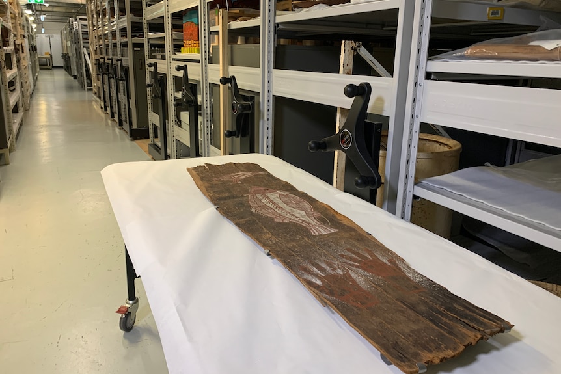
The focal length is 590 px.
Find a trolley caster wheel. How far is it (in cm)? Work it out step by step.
Pixel: (128, 315)
Endpoints: (123, 330), (136, 297)
Size in pixels = sqrt((136 - 123)**2 + (330 - 297)**2) = 35 px
Physical size ~ 16.6 cm
Depth = focal length * physical size / size in pixels = 590 * 16.6 / 35 = 279.8 cm
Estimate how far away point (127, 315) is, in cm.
274.2
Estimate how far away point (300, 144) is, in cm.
333.6
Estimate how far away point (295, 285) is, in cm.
165.7
